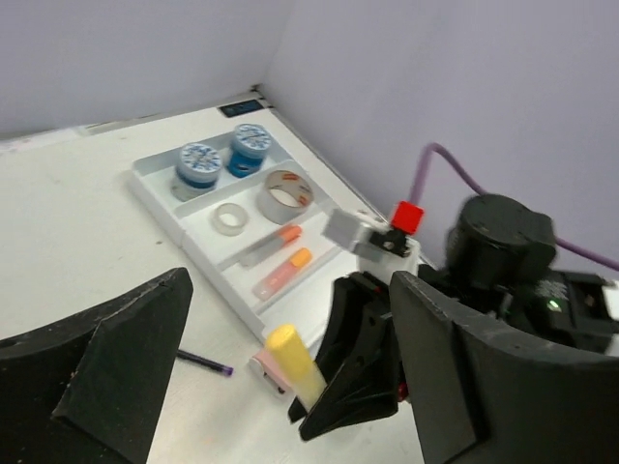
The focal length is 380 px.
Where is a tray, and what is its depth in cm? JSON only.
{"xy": [302, 304], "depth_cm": 56.0}
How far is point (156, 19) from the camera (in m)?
0.568
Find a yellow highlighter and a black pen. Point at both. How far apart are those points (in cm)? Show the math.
Yellow highlighter: at (284, 345), depth: about 25.3 cm
Black pen: at (224, 369), depth: about 45.6 cm
Difference across the image: about 12.0 cm
Depth difference = 45.6 - 25.3 = 20.3 cm
Straight-line distance = sqrt(difference across the image^2 + depth difference^2) = sqrt(12.0^2 + 20.3^2) = 23.6 cm
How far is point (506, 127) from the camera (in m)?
0.607
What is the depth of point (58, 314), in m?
0.424
